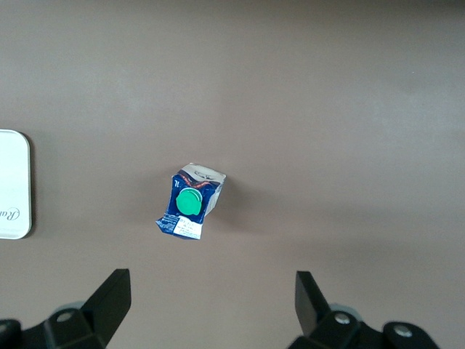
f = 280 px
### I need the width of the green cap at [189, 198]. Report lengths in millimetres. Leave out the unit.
33

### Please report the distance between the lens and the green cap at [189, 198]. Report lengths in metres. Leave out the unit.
0.359

